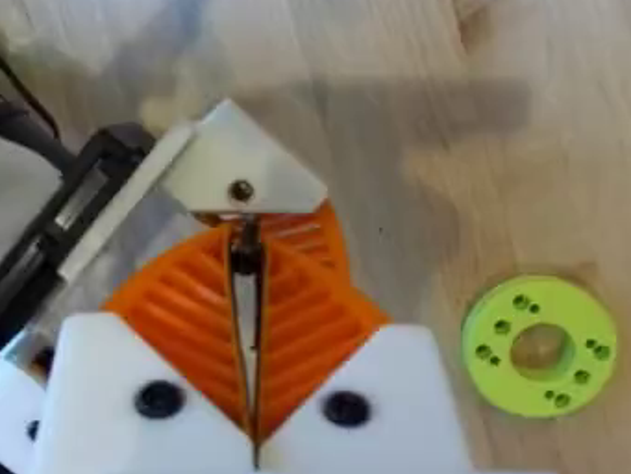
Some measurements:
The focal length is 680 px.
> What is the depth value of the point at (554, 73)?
Depth: 41.3 cm.
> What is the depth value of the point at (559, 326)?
Depth: 42.6 cm.
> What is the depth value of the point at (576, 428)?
Depth: 46.0 cm.
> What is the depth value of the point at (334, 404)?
Depth: 13.7 cm.
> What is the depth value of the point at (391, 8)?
Depth: 40.4 cm.
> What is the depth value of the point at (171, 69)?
Depth: 41.1 cm.
